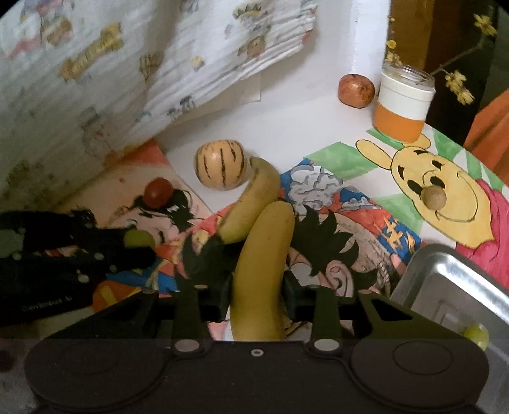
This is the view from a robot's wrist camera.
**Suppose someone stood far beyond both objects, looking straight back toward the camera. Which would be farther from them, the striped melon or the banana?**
The banana

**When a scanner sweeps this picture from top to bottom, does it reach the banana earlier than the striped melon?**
No

